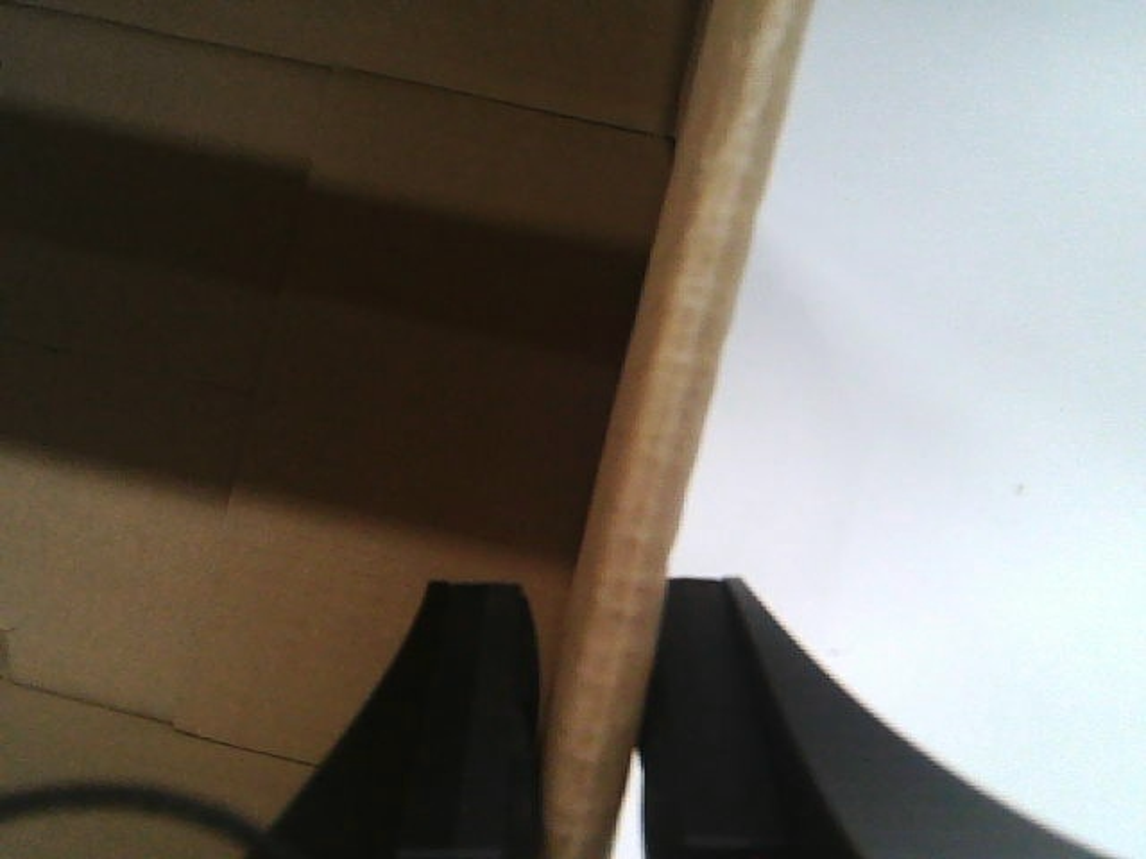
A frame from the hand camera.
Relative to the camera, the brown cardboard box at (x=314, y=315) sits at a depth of 34 centimeters.
